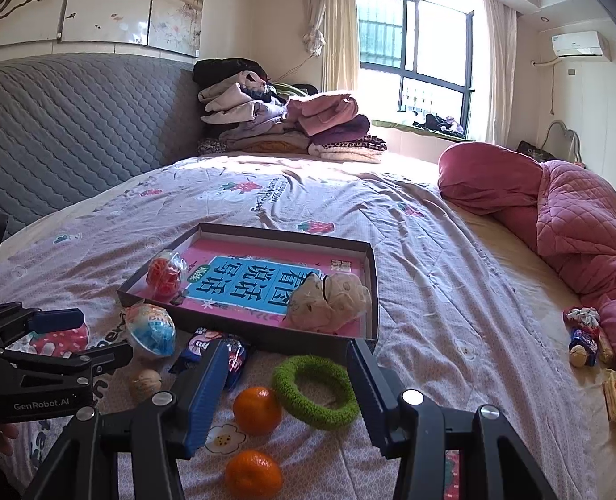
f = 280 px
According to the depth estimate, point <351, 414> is 7.0 inches from the camera.
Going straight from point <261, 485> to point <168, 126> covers 55.0 inches.
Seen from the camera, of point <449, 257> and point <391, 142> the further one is point <391, 142>.
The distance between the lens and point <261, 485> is 4.9 inches.
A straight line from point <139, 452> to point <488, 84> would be 130.9 inches long.
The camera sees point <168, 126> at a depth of 43.6 inches.
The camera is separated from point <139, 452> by 1.8 inches.
